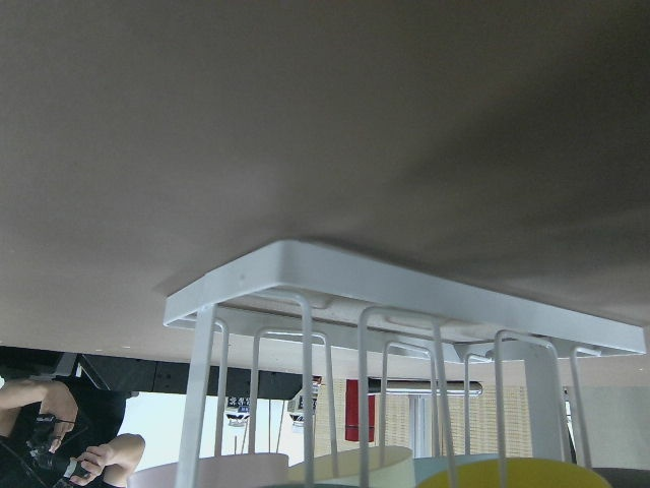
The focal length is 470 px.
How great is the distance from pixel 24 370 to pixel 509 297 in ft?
2.237

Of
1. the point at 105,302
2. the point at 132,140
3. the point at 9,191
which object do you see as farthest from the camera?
the point at 105,302

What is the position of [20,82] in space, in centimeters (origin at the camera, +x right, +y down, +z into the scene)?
(-5.1, -2.7, 7.9)

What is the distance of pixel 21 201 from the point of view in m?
0.130

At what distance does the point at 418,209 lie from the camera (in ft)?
0.395

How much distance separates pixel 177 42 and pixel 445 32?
38 mm

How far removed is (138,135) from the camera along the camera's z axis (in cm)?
9.3

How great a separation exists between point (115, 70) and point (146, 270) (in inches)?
5.23

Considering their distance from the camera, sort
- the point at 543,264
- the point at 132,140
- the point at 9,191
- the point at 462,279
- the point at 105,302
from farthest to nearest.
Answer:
the point at 105,302
the point at 462,279
the point at 543,264
the point at 9,191
the point at 132,140

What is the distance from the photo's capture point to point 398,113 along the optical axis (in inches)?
3.20

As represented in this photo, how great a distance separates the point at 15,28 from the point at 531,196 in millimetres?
103

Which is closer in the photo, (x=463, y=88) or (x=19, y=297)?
(x=463, y=88)

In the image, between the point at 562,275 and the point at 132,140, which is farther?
the point at 562,275

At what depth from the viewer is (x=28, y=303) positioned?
0.287 metres

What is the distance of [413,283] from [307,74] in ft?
0.359

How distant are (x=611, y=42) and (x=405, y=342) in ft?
0.877

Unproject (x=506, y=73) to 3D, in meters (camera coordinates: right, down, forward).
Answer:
(0.027, -0.026, 0.070)

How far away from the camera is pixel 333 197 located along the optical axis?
0.116 metres

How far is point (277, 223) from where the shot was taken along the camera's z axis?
0.134m

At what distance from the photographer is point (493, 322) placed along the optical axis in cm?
19.0

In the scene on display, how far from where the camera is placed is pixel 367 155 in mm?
95

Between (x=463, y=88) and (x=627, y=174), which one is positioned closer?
(x=463, y=88)

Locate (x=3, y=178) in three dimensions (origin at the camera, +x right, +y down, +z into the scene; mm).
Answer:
(-79, -17, 116)
